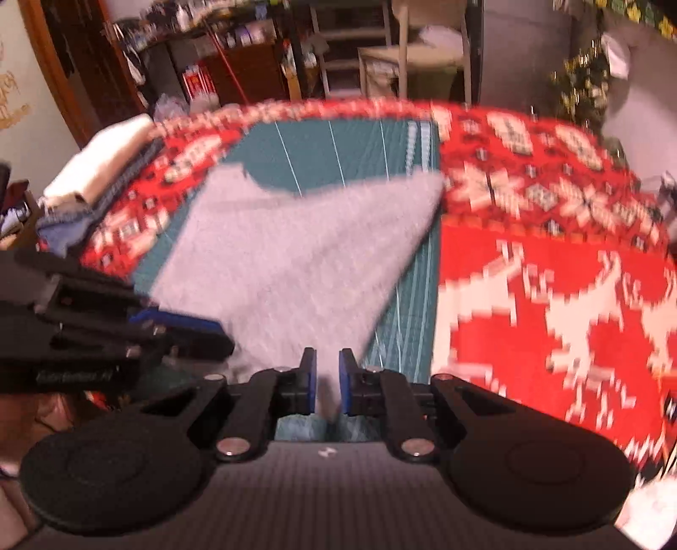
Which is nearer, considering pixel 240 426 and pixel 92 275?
pixel 240 426

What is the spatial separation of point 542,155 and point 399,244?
0.29 m

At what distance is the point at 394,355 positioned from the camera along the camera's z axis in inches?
8.02

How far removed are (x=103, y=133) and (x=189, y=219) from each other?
0.38 metres

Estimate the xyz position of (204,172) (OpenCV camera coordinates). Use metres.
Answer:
(-0.172, -0.150, 0.406)

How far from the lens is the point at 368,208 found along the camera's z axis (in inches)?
10.60

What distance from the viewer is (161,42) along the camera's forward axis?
1.45m

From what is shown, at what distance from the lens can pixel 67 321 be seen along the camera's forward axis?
0.10 metres

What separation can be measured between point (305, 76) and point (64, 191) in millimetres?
1514

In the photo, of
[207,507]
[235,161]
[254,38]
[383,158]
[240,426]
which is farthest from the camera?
[254,38]

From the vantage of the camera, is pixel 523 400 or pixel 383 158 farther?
pixel 383 158

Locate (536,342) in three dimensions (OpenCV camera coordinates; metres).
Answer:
(0.153, 0.046, 0.188)

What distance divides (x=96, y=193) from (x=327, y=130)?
363mm

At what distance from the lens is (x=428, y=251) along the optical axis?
25.6 cm

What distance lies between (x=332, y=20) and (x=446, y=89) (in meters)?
0.81

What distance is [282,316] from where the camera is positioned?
0.22m

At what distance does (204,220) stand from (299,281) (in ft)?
0.45

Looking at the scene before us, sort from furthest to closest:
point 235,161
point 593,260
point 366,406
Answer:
point 235,161 → point 593,260 → point 366,406

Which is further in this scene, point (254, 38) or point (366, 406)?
point (254, 38)

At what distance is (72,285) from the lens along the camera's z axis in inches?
5.20

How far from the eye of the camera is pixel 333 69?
5.432ft

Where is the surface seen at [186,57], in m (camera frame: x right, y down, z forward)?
(-1.071, -1.699, 1.794)

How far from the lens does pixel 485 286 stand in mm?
226
